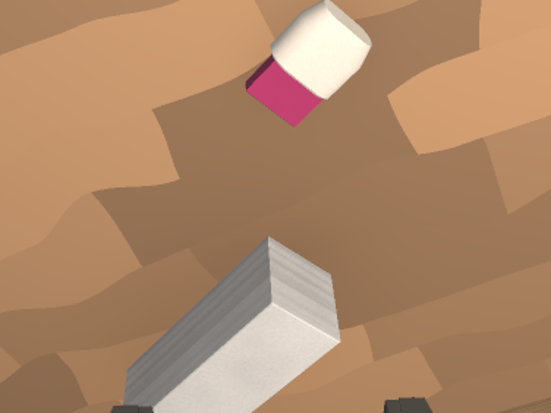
ok so the block @ (235, 349) and the plug @ (309, 62), which one is further away from the camera in this shot block
Now determine: the surface at (446, 404) or the surface at (87, 257), which is farther from the camera? surface at (446, 404)
Guess how far the surface at (282, 274) is from the lens. In inches, please. Number only. 9.7
how far is the surface at (528, 75) from the surface at (541, 296) in real life
In inches, please. Number only. 3.4
Compute the norm of the vector from the block @ (235, 349) to the plug @ (309, 62). In inches, please. Number only. 3.5
